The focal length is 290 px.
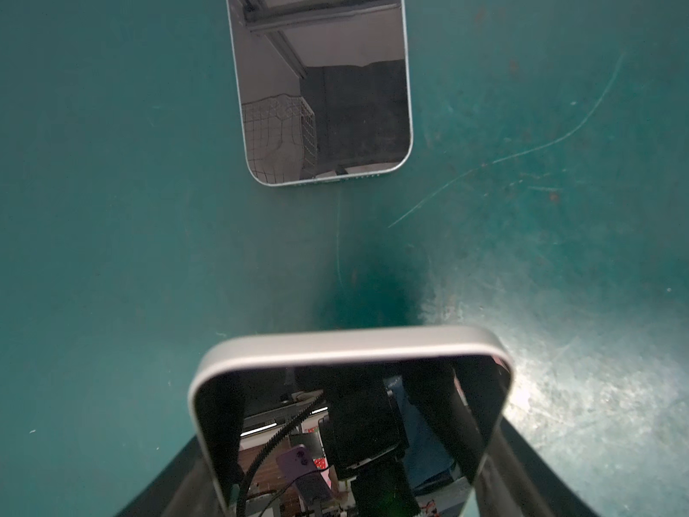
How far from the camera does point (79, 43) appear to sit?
0.451ft

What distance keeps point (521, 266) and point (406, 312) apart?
0.051 metres

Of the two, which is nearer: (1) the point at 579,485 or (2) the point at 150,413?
(1) the point at 579,485

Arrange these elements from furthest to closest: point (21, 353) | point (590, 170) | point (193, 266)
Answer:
point (21, 353) → point (193, 266) → point (590, 170)

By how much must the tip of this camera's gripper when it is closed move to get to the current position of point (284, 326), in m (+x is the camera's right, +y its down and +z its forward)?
(-0.029, -0.018, 0.043)

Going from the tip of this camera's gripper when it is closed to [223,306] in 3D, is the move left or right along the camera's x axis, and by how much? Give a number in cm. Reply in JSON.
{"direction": "left", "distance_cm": 5.9}

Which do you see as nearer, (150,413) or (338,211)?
(338,211)

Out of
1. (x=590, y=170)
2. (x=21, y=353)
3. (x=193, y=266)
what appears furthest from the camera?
(x=21, y=353)

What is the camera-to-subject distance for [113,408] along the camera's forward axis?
0.520 ft

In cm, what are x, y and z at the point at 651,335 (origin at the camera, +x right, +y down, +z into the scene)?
(12.5, 2.9, 11.7)

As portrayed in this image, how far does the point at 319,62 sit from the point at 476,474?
147 millimetres

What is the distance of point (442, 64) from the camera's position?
0.381 ft

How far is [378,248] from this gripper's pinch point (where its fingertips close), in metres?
0.063

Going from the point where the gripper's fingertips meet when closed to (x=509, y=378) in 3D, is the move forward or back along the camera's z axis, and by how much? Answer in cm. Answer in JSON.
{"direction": "back", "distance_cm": 3.3}

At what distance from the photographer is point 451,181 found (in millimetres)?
121

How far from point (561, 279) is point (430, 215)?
0.059 m

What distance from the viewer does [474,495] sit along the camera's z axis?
89 millimetres

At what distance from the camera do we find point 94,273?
0.151m

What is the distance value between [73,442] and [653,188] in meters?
0.302

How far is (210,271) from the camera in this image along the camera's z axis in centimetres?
14.1

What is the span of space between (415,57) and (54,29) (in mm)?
174

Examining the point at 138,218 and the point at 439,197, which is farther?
the point at 138,218

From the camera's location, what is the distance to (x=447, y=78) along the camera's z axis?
4.58 inches

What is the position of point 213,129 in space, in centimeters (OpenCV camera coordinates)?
(-6.0, -5.6, 13.3)

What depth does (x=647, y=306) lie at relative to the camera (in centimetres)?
11.6

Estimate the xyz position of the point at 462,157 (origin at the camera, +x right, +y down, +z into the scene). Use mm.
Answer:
(49, -40, 119)

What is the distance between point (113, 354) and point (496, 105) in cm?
21.5
